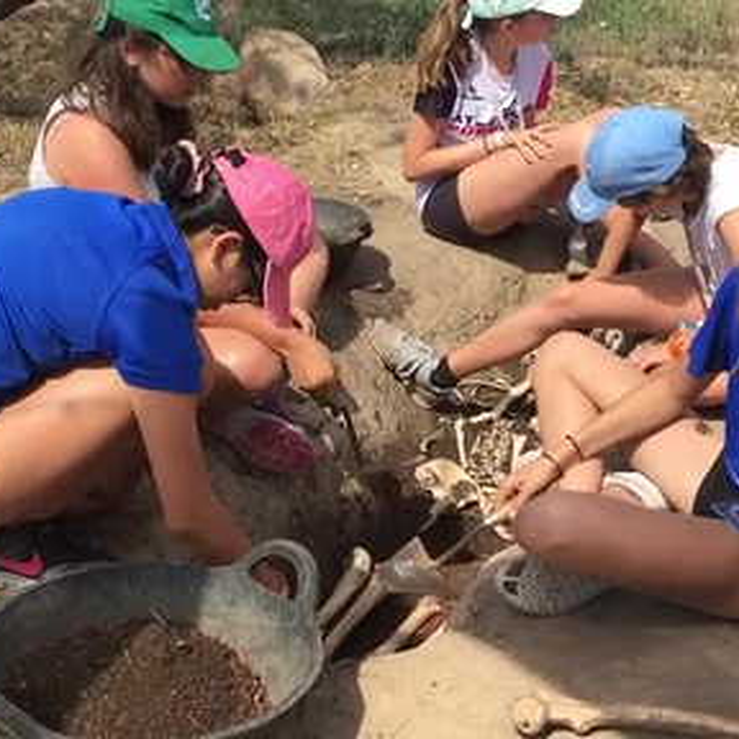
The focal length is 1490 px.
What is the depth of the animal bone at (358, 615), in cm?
321.9
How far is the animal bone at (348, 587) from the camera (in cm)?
326.0
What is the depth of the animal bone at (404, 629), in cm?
320.5
